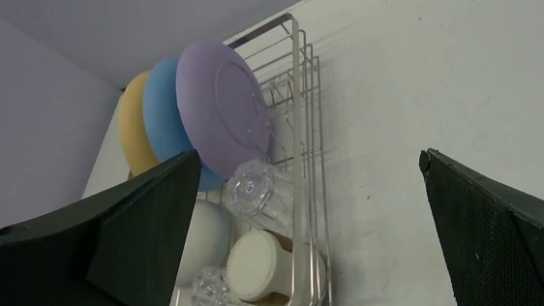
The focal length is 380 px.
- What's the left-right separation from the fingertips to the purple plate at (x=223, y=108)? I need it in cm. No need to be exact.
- 11 cm to the left.
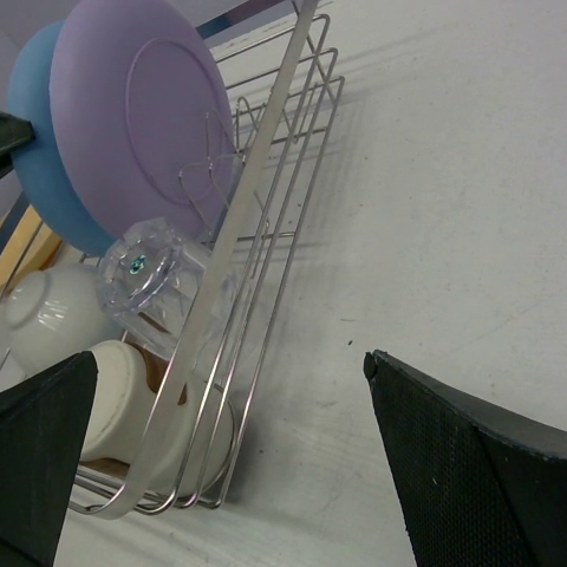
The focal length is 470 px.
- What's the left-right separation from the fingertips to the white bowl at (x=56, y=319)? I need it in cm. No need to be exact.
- 14 cm to the left.
